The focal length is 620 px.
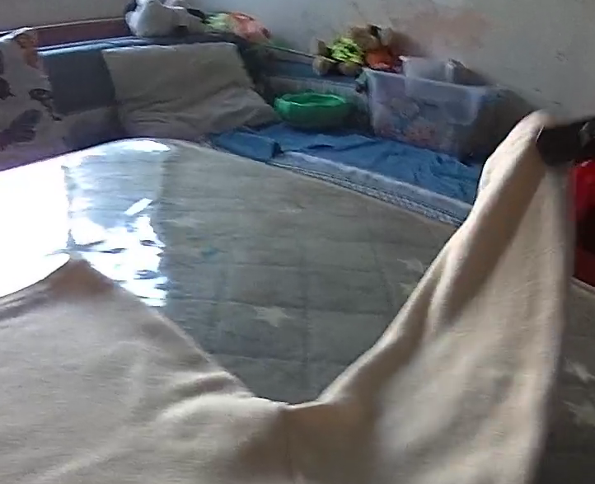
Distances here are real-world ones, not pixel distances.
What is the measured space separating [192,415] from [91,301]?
0.392ft

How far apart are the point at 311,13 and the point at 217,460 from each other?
8.531 feet

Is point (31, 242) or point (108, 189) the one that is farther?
point (108, 189)

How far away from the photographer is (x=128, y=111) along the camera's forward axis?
2.150m

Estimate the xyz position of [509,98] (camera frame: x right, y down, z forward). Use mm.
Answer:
(767, -539, 2088)

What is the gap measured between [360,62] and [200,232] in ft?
6.689

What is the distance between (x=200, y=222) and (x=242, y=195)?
80 mm

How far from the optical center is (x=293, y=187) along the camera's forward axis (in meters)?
0.582

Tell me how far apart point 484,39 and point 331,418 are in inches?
84.14

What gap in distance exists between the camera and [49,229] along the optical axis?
467 millimetres

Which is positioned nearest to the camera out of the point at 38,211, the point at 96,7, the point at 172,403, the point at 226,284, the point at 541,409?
the point at 541,409

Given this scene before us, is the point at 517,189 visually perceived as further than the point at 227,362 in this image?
No

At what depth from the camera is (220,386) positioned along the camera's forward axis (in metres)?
0.263

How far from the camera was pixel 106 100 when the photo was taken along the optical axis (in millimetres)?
2142

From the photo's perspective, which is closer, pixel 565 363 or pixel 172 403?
pixel 172 403

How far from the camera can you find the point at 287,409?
243 mm

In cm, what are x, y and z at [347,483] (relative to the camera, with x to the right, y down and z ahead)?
(2.1, 9.0, 22.0)

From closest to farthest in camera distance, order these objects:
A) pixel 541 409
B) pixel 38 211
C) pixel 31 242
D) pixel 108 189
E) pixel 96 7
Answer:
1. pixel 541 409
2. pixel 31 242
3. pixel 38 211
4. pixel 108 189
5. pixel 96 7

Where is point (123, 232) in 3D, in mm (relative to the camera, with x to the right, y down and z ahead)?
(-133, -10, 462)

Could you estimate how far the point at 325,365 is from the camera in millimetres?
305

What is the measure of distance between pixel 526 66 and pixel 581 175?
561 millimetres

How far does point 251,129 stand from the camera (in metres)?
2.212

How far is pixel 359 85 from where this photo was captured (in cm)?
225.6
